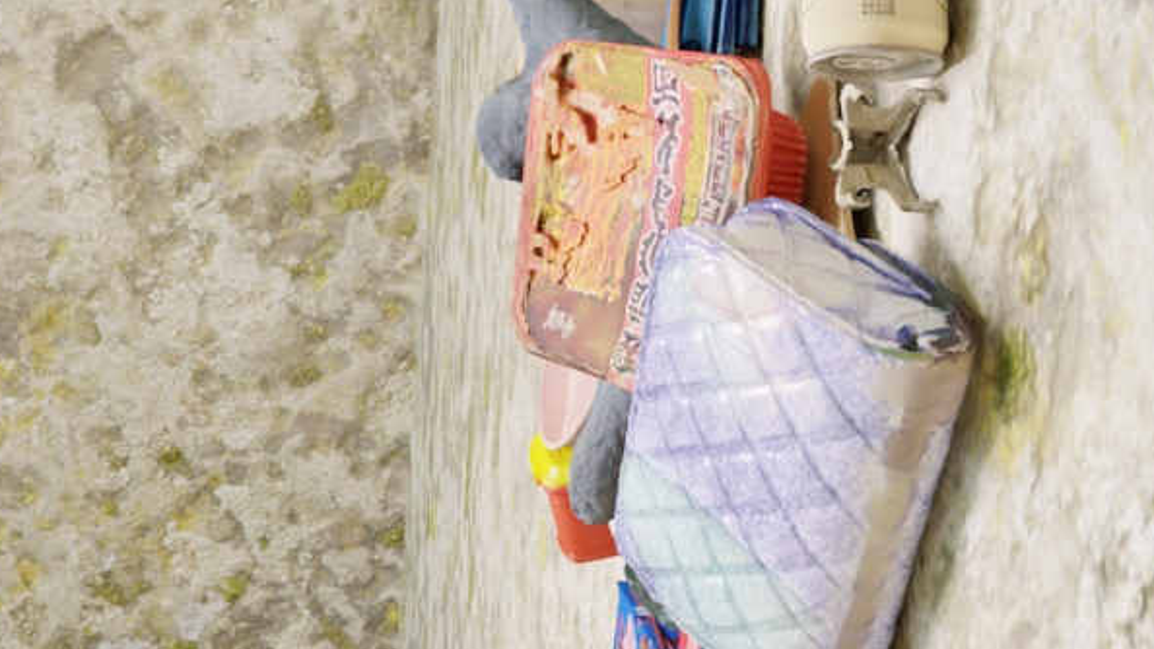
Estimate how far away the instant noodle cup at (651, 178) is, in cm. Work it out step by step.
Edges: (622, 45), (624, 387)
Actual size ≈ 16.7 cm
Size in pixels = √((624 − 622)² + (387 − 45)²) = 342 px
Focal length ≈ 1780 px
Distance = focal length × actual size ÷ size in pixels = 1780 × 16.7 ÷ 342 = 86.9 cm
